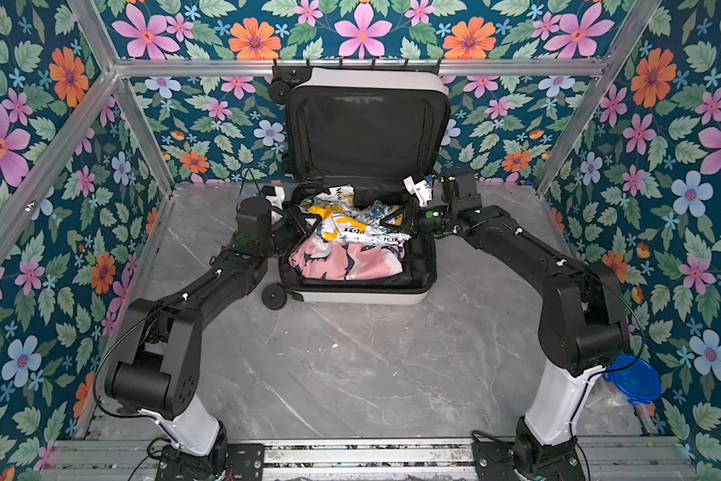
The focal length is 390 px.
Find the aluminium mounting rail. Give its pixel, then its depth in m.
(70, 468), 0.763 m
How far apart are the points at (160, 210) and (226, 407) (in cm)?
66.2
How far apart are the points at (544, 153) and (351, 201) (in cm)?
60.7
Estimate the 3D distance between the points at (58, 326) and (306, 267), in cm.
53.4
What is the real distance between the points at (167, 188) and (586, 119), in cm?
122.6
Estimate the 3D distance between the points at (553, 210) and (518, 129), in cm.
29.6
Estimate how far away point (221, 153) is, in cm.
116.3
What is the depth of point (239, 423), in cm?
80.4
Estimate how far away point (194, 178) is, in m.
1.24
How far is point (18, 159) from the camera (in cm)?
70.1
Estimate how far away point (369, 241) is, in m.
0.84
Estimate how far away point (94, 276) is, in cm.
91.7
